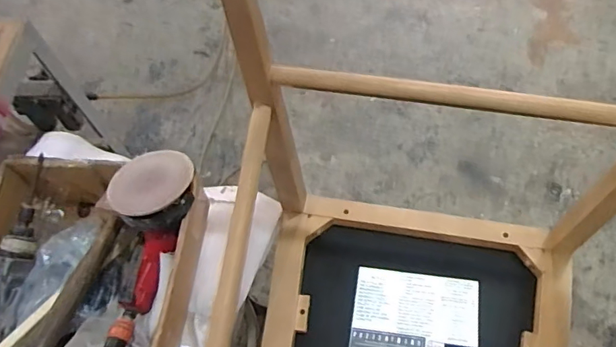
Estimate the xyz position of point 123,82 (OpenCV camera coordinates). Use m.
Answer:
(-0.697, -0.345, 1.890)

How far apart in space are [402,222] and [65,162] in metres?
0.56

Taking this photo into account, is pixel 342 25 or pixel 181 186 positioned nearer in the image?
pixel 181 186

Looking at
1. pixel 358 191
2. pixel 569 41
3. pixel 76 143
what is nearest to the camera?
pixel 76 143

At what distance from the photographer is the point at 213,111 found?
1.78 m

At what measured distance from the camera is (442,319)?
0.80m

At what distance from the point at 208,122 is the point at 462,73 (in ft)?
3.21

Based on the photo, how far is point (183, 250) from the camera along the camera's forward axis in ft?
2.23

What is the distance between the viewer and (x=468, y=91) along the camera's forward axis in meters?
0.55

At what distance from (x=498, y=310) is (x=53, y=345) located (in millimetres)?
684

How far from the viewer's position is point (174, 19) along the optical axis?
2.04 metres

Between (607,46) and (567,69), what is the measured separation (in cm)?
20.9

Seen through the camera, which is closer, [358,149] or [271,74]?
[271,74]

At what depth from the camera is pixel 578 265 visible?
142.0 centimetres

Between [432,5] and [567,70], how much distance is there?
625 millimetres

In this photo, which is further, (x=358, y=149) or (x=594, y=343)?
(x=358, y=149)

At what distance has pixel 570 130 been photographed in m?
1.65

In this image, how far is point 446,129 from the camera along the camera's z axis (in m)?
1.70

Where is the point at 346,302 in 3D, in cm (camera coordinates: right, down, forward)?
(7.1, 23.1, 84.1)

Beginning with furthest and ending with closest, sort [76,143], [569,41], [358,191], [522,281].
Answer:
1. [569,41]
2. [358,191]
3. [76,143]
4. [522,281]

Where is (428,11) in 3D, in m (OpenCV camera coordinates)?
(0.522, -0.696, 2.025)

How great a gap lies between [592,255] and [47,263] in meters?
1.47

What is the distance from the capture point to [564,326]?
75.1 centimetres
